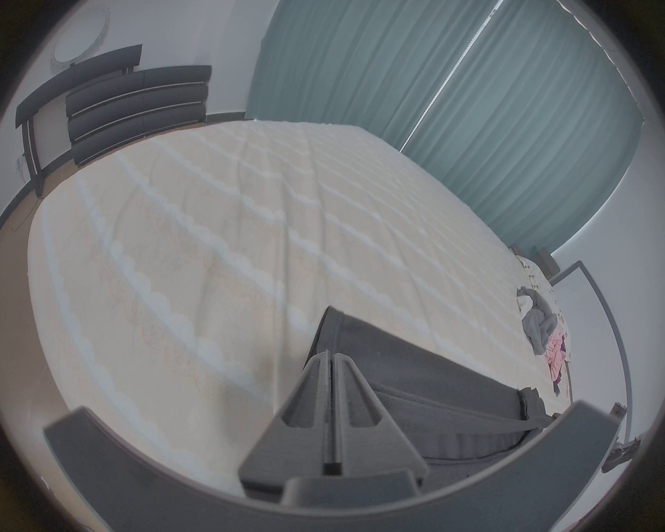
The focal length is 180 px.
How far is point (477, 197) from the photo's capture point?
1170 millimetres

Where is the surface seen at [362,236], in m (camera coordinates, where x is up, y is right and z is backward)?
(0.045, 0.045, -0.266)

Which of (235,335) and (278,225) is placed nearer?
(235,335)

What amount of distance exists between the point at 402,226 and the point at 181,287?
35.9cm

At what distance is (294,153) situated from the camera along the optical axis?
0.358 m

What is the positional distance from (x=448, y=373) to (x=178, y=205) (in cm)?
38.9

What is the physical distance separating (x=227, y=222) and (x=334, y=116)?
1.711 m

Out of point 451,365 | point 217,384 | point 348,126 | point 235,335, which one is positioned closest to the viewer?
point 217,384

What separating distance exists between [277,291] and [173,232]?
0.425 feet

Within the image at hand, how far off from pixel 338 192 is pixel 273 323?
26.0cm

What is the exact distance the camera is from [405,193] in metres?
0.485

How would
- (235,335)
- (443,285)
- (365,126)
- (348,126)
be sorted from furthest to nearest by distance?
(365,126), (348,126), (443,285), (235,335)

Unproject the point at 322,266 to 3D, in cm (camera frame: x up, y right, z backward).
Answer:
(-0.1, -1.1, -20.1)

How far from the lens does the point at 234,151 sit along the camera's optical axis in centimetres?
27.9

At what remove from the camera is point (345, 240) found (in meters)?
0.244

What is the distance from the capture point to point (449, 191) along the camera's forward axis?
959 mm

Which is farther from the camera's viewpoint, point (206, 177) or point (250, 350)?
point (206, 177)

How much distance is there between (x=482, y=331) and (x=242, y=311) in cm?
39.0

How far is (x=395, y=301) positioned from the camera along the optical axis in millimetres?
217

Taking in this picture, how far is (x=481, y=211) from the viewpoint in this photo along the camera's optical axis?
3.993 feet

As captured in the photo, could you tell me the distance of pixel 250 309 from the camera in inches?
5.61

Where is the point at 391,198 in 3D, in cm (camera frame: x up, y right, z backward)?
(16.4, 14.4, -40.7)

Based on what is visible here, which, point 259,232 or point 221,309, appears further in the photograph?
point 259,232
